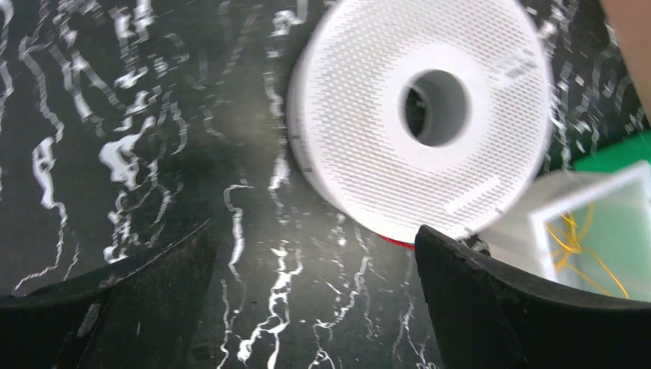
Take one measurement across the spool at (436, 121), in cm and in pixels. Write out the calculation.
Actual span: about 20.8 cm
Edge pixels: (287, 121), (548, 121)
Span in pixels = 548 - 287 = 261 px
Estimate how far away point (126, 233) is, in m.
0.266
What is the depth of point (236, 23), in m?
0.264
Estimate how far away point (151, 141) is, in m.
0.262
